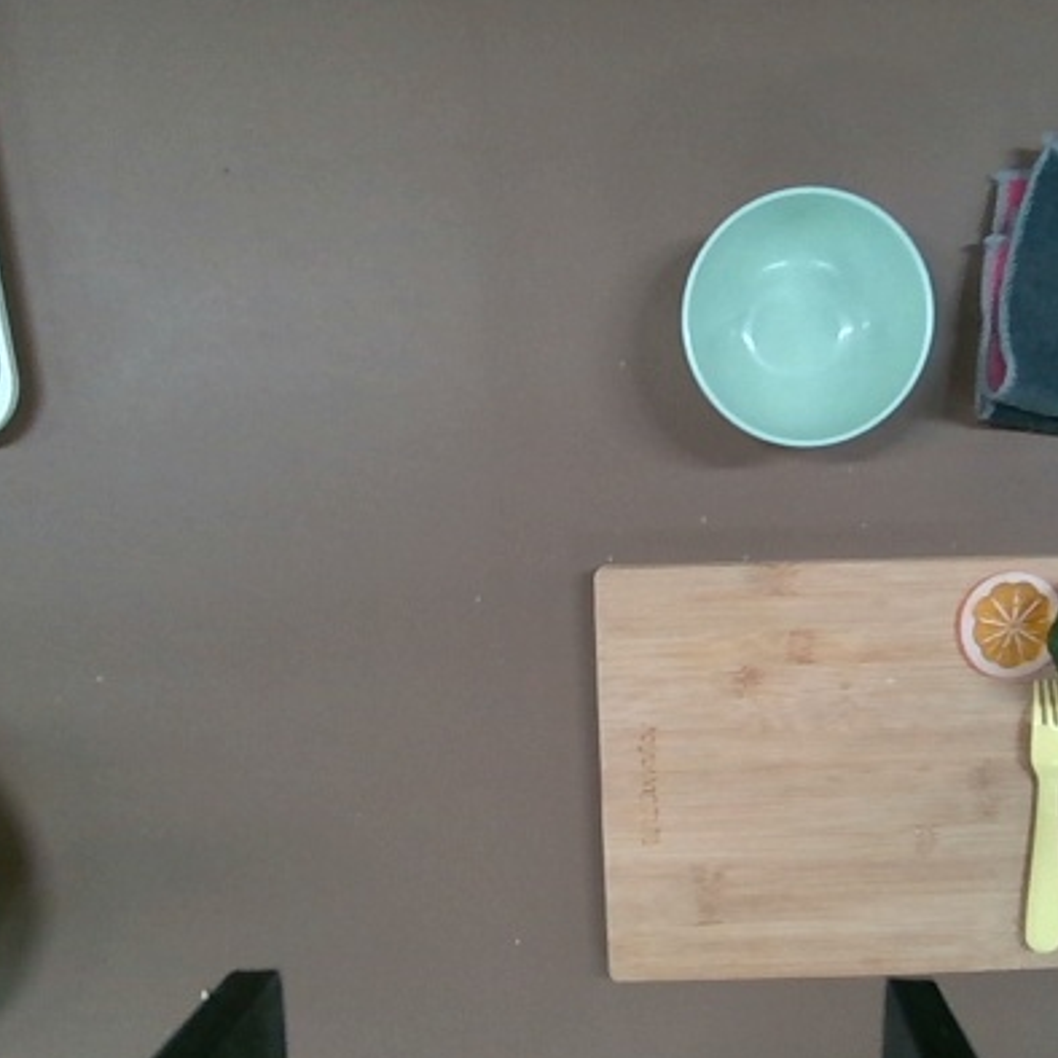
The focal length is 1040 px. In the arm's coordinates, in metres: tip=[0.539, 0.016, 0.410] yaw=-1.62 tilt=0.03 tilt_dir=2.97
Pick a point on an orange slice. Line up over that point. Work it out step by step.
Orange slice: at (1011, 608)
Spot straight below the gripper: (636, 629)
Offset right in the picture ~ 0.200 m
Offset up in the picture ~ 0.009 m
Picture right, in the arm's axes = (cos(yaw), sin(yaw)) = (cos(-1.62), sin(-1.62)) = (-0.049, -0.999)
Picture up, in the arm's axes = (-sin(yaw), cos(yaw)) = (0.999, -0.049)
Move = offset right * picture right + offset up * picture up = 0.200 * (-0.049, -0.999) + 0.009 * (0.999, -0.049) = (-0.001, -0.200) m
Target = tip + move = (0.539, 0.016) + (-0.001, -0.200) = (0.538, -0.184) m
Length of the move = sqrt((-0.001)**2 + (-0.200)**2) = 0.200 m
Lined up before the move (within 0.02 m)? 0.200 >= 0.02, so no
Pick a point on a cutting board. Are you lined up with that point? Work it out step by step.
Cutting board: at (820, 782)
Spot straight below the gripper: (636, 629)
Offset right in the picture ~ 0.099 m
Offset up in the picture ~ -0.087 m
Picture right, in the arm's axes = (cos(yaw), sin(yaw)) = (cos(-1.62), sin(-1.62)) = (-0.049, -0.999)
Picture up, in the arm's axes = (-sin(yaw), cos(yaw)) = (0.999, -0.049)
Move = offset right * picture right + offset up * picture up = 0.099 * (-0.049, -0.999) + (-0.087) * (0.999, -0.049) = (-0.092, -0.095) m
Target = tip + move = (0.539, 0.016) + (-0.092, -0.095) = (0.447, -0.079) m
Length of the move = sqrt((-0.092)**2 + (-0.095)**2) = 0.132 m
Lined up (within 0.02 m)? 0.132 >= 0.02, so no
